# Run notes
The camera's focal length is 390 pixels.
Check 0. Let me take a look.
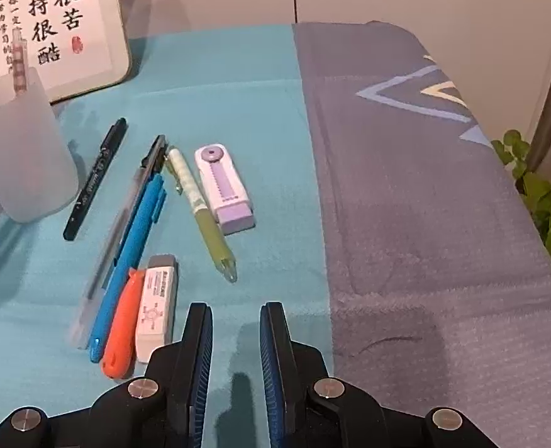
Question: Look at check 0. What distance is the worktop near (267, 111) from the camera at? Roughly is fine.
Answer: 326 mm

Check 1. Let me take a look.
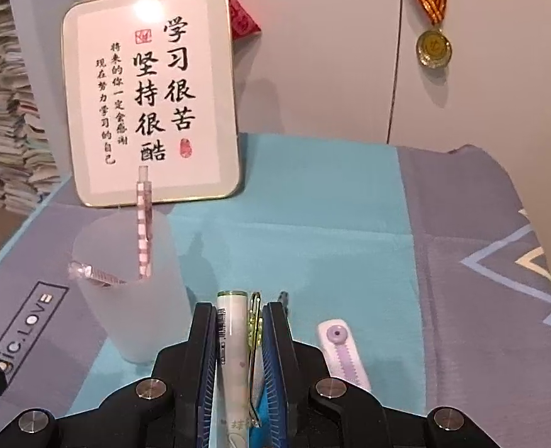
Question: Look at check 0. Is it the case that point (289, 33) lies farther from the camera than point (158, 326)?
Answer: yes

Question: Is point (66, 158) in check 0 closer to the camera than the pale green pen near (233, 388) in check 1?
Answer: no

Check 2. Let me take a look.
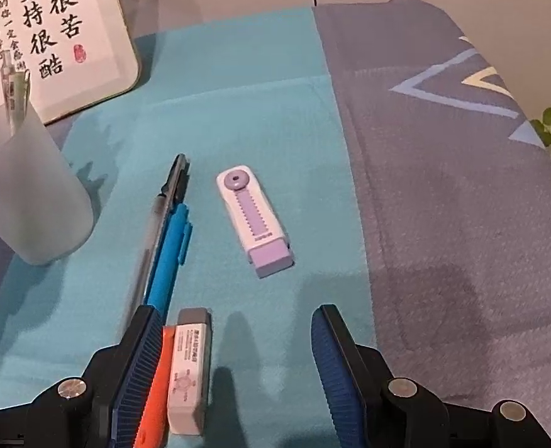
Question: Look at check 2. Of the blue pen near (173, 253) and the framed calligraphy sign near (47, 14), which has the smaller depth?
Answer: the blue pen

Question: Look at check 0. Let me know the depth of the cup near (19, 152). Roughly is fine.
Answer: 213 mm

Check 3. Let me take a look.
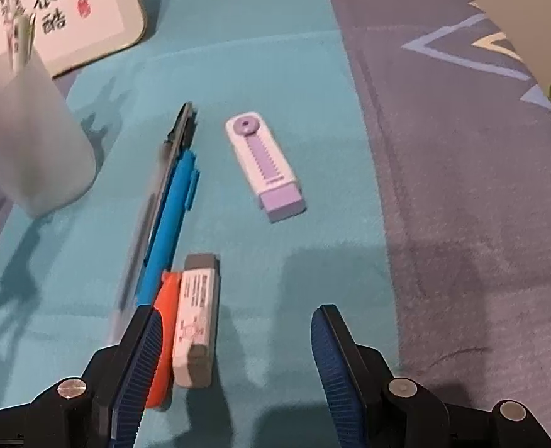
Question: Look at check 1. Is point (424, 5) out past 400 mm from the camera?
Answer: yes

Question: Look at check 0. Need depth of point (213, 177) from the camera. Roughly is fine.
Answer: 250 mm

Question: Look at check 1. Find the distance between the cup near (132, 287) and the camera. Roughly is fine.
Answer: 215 mm

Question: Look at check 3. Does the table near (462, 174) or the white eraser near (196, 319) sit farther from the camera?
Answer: the table

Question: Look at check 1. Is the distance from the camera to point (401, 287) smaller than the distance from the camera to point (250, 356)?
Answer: no

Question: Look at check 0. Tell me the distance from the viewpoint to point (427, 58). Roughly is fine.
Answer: 392 mm

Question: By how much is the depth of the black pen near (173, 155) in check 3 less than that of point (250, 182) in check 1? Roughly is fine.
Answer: 215 mm

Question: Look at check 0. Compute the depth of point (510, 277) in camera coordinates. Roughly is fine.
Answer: 199 mm

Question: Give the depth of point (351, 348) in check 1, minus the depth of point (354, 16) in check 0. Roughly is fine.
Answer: -338 mm

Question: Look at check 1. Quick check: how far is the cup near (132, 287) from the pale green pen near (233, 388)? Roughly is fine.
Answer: 130 mm

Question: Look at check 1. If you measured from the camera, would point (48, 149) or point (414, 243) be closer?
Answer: point (414, 243)

